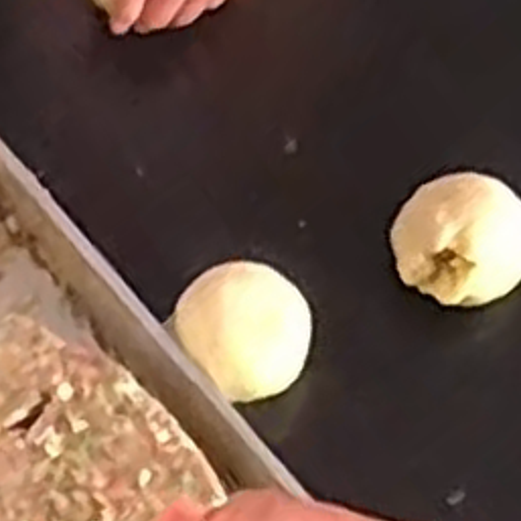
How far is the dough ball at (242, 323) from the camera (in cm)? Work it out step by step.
Edges: (199, 274), (293, 384)
Physical size ≈ 8.0 cm
Size in pixels = √((293 - 199)² + (384 - 274)²) = 145 px
Focal length ≈ 1300 px
Depth = focal length × physical size / size in pixels = 1300 × 8.0 / 145 = 71.7 cm
